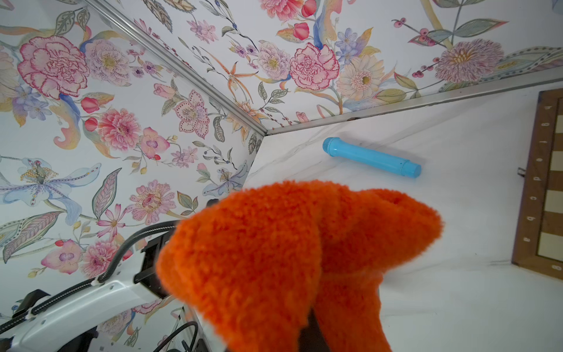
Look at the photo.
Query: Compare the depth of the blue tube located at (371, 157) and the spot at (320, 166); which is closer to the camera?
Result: The blue tube located at (371, 157)
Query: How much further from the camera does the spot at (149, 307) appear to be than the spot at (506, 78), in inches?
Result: 15.6 inches
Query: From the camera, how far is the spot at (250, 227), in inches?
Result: 2.4 inches
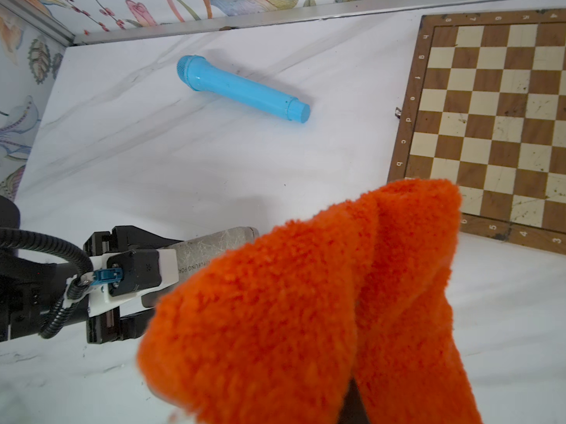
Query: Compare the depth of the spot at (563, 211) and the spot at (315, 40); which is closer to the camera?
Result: The spot at (563, 211)
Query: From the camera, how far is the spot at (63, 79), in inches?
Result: 24.8 inches
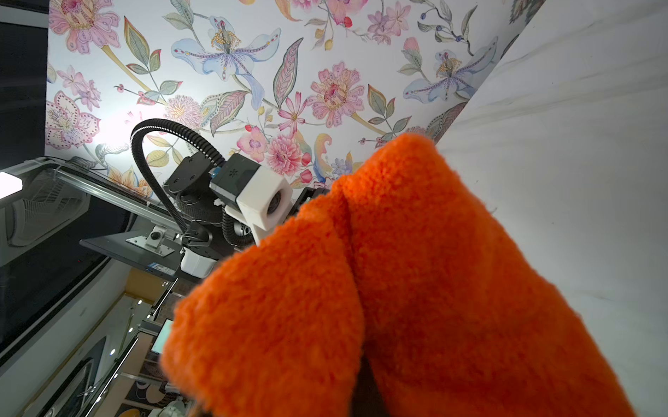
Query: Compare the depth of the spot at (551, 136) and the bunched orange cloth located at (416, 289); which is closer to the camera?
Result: The bunched orange cloth located at (416, 289)
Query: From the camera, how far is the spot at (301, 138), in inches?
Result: 26.8 inches
